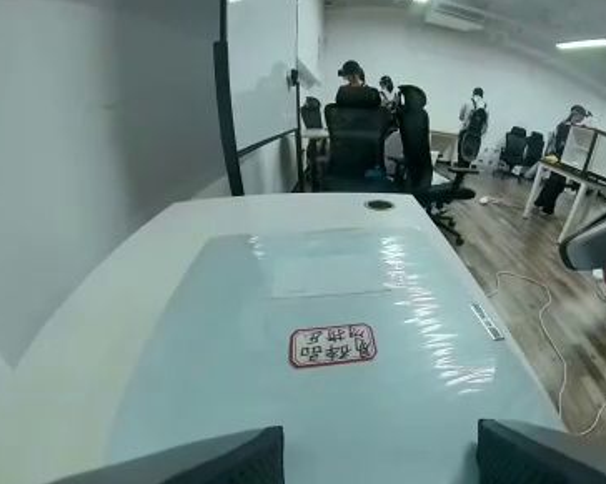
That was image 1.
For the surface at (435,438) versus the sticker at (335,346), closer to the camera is the surface at (435,438).
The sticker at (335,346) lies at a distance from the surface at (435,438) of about 10.9 cm.
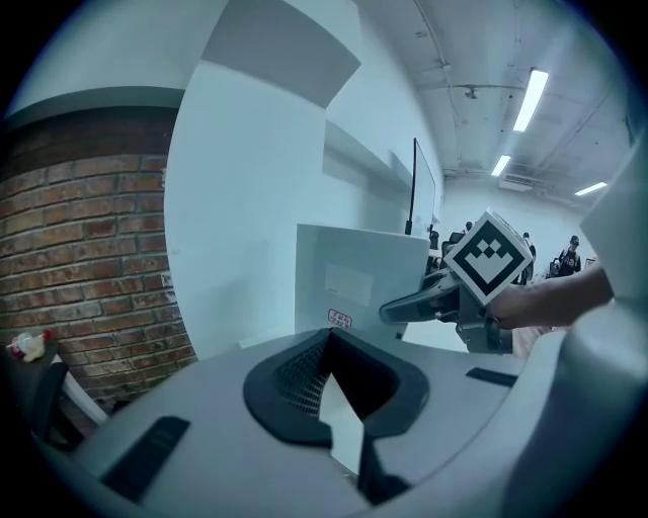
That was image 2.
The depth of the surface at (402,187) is 125.3 cm.
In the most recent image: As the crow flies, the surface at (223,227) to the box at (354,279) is 29.6 cm.
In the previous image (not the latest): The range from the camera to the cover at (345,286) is 27.6 cm.
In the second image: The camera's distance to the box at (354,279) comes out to 22.6 cm.
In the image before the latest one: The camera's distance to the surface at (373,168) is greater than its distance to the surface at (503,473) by 200.3 cm.
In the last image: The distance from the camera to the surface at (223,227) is 29.8 cm.
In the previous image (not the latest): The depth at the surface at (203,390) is 17.8 cm.
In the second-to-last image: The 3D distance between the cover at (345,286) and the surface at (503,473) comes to 23.6 cm.
